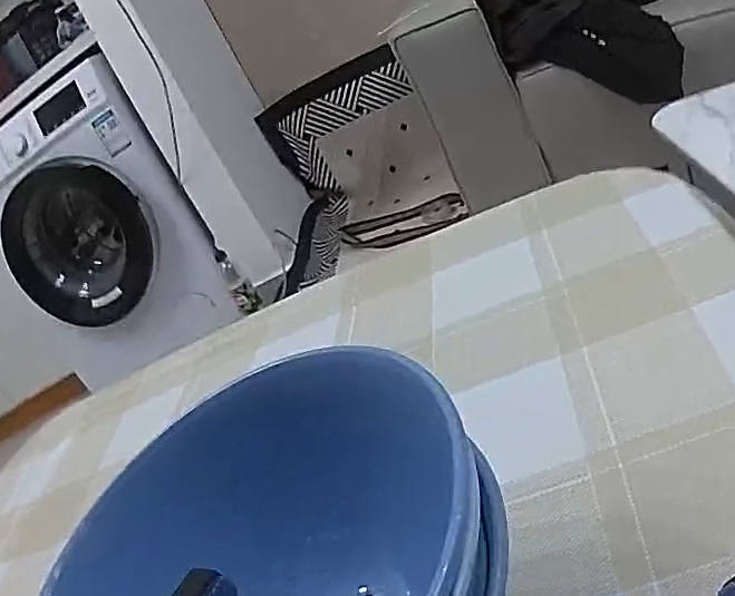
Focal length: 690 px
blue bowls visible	1.
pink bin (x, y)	Not in the image.
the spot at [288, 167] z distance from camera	2.41 metres.
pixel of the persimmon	Not visible.
